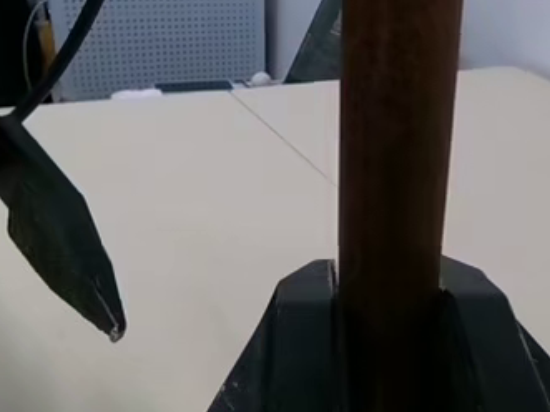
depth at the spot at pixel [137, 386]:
28.1 cm
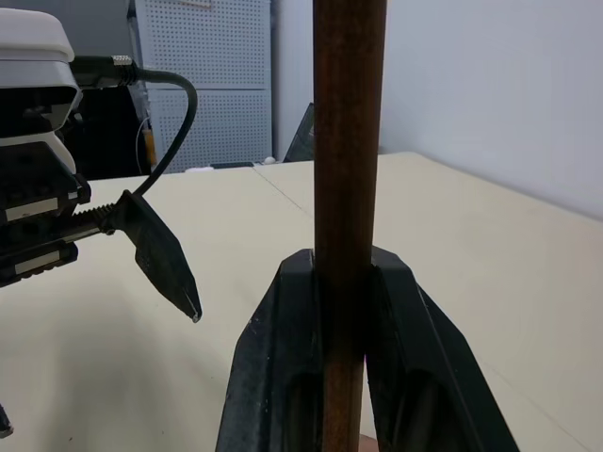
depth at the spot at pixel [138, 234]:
17.1 cm
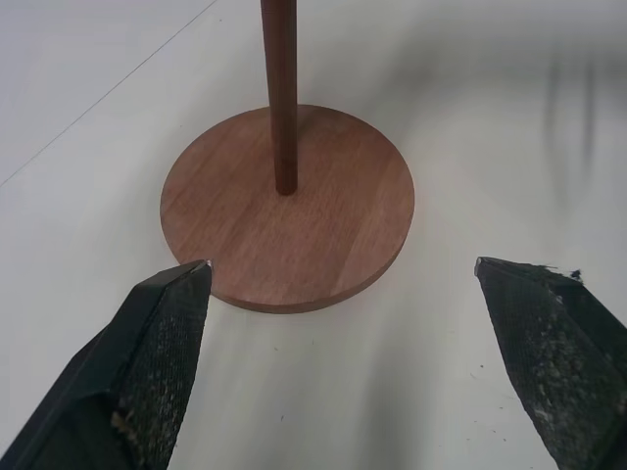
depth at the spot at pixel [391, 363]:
17.2 cm
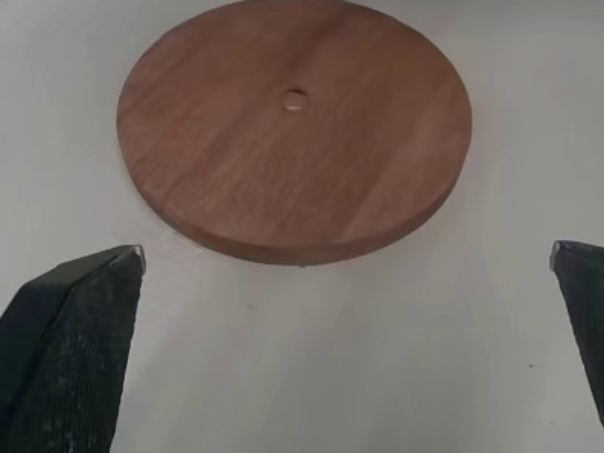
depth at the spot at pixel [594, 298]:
8.9 cm
